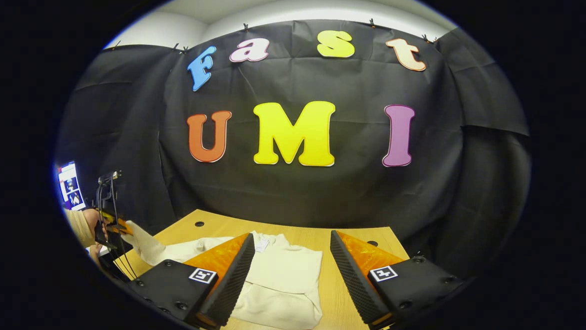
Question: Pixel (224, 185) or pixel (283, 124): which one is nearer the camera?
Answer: pixel (283, 124)

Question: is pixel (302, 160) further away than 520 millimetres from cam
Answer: yes

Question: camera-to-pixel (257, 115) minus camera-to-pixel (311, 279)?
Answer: 312 millimetres

